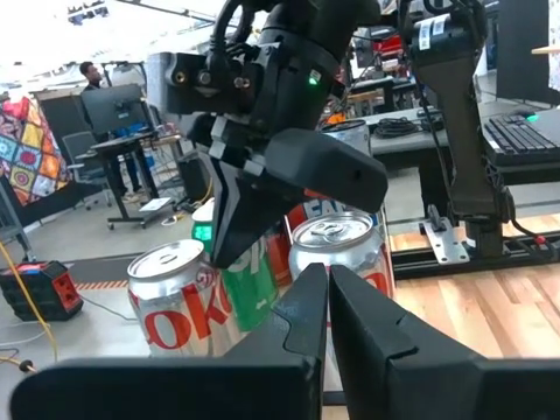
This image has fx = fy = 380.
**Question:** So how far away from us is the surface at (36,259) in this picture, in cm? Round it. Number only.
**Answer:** 387

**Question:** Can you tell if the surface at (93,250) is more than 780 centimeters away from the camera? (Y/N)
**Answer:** N

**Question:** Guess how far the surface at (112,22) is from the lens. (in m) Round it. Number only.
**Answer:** 4.97

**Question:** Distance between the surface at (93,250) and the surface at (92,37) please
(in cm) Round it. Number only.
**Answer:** 296

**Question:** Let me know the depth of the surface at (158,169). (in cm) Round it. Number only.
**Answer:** 498

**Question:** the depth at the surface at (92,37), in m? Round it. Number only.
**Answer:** 4.98

